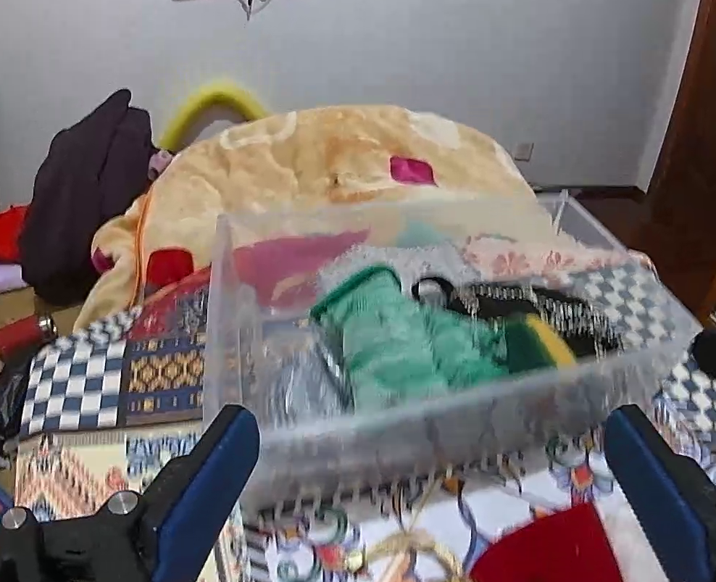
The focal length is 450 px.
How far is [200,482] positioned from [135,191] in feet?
2.514

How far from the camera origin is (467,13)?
1377mm

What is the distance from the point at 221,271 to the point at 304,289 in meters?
0.090

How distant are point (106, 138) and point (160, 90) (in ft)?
2.320

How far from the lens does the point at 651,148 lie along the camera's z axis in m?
1.947

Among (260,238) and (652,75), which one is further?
(652,75)

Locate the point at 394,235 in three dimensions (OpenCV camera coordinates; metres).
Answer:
(0.024, -0.038, 0.300)

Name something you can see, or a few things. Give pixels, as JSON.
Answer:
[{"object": "clear plastic bin", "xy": [418, 420]}]

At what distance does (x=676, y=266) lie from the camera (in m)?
1.634

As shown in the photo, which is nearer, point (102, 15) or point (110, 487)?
point (110, 487)

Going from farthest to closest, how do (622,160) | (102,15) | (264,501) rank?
(622,160)
(102,15)
(264,501)

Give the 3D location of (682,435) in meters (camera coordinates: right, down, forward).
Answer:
(0.208, 0.098, 0.224)

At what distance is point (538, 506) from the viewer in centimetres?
19.8

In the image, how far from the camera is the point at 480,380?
18.9cm

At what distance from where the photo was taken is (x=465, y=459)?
0.700 feet

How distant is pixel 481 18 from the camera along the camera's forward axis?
4.587 feet

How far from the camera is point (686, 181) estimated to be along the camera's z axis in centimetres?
174.8

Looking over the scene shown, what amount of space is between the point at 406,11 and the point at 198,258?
124.2cm
